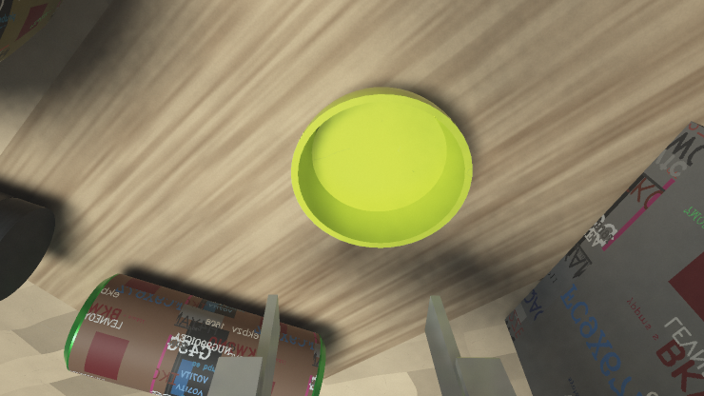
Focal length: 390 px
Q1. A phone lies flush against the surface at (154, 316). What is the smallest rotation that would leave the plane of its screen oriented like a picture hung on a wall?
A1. 11 degrees.

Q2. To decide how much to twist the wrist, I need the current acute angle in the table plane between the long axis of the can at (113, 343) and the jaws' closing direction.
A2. 20 degrees.

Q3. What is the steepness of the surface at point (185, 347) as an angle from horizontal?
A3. 56 degrees.

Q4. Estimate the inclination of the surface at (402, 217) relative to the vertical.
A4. 15 degrees.

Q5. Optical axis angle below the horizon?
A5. 55 degrees.

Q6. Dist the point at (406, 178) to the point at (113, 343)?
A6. 17 cm.

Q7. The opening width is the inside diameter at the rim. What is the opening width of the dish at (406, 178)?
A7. 7 cm.

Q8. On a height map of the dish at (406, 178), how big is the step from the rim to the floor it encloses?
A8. 2 cm.

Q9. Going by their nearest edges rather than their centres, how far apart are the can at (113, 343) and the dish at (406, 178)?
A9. 8 cm.

